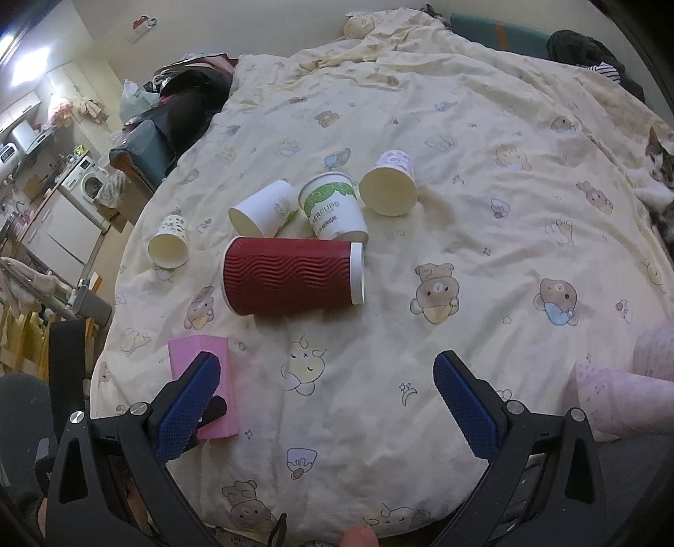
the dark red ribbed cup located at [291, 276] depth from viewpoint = 22.7 cm
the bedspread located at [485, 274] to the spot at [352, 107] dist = 47.0 cm
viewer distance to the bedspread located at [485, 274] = 22.8 cm
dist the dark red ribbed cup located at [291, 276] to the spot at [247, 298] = 4.8 cm
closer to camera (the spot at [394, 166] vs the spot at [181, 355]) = The spot at [181, 355]
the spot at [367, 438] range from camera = 18.3 cm
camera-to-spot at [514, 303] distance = 20.0 cm
